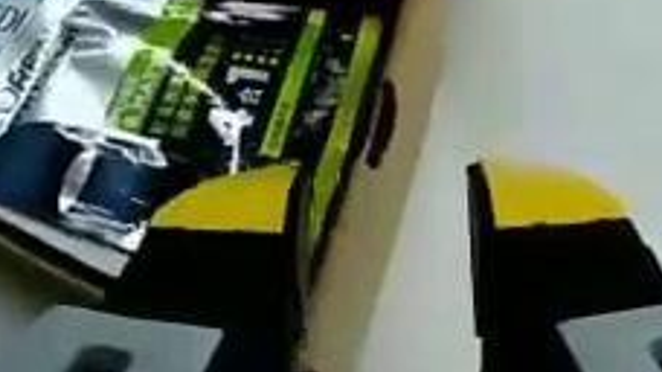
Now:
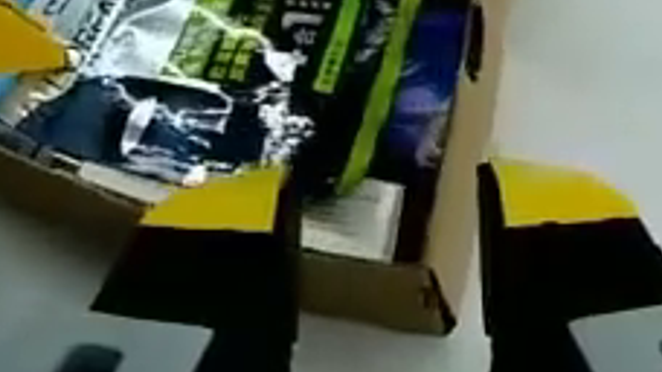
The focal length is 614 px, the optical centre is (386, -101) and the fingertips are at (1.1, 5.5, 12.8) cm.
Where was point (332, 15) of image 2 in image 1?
[280, 72]
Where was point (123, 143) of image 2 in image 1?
[61, 199]
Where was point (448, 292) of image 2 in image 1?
out of view
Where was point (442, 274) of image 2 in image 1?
[321, 363]
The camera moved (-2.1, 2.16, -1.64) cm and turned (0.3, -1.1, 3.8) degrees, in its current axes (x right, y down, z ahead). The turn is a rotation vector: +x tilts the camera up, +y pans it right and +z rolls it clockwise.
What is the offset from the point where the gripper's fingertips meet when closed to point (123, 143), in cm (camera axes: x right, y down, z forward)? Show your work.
Same point in image 1: (61, 199)
Lens distortion: too large to triangulate
Depth ≈ 19.3 cm
Right of the camera ≈ -9.4 cm
Down from the camera ≈ 8.8 cm
Offset = (right, down, depth) − fingertips = (-9.4, 8.8, 19.3) − (1.1, 5.5, 12.8) = (-10.5, 3.3, 6.5) cm
Would closing now pinch that exact spot? no
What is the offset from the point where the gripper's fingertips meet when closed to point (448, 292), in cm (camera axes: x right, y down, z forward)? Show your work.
Same point in image 1: out of view, so can't triangulate
Depth ≈ 15.8 cm
Right of the camera ≈ 1.9 cm
Down from the camera ≈ 11.9 cm
Offset = (right, down, depth) − fingertips = (1.9, 11.9, 15.8) − (1.1, 5.5, 12.8) = (0.8, 6.4, 3.0) cm
Would closing now pinch that exact spot? no
